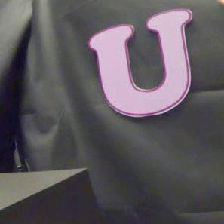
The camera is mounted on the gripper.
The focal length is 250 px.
> I want to know how far pixel (210, 152) is from the camera. A rough figure will do.
The z-distance from the camera to pixel (210, 152) is 57 centimetres.
> Compare the depth of pixel (92, 216) and pixel (71, 17); which is closer to the camera?
Measured from the camera, the closer of pixel (92, 216) and pixel (71, 17) is pixel (92, 216).
> Give me the direct distance from pixel (127, 113) to pixel (92, 216). A rough figure will do.
As the crow flies, pixel (127, 113) to pixel (92, 216) is 34 centimetres.
> Determine whether pixel (188, 42) is positioned at a distance of less than 39 centimetres from the camera. Reply YES or NO.
NO
